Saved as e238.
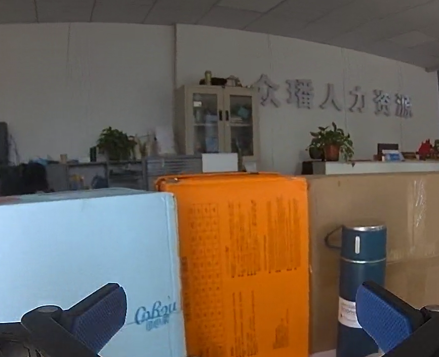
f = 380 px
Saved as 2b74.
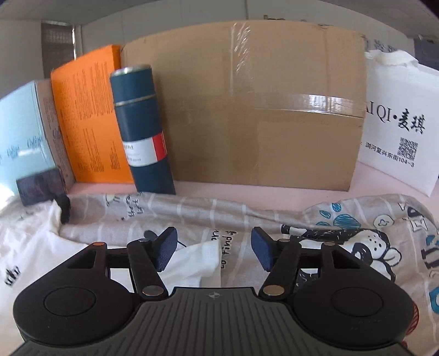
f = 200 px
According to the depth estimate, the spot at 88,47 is 293 centimetres from the camera.
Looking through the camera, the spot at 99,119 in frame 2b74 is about 29 centimetres away.
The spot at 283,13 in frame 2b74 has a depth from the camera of 257 centimetres.
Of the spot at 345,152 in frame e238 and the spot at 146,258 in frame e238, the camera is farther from the spot at 345,152 in frame e238.
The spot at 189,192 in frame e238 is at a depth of 48 centimetres.
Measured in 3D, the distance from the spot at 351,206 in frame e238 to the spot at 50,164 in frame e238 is 336 centimetres.
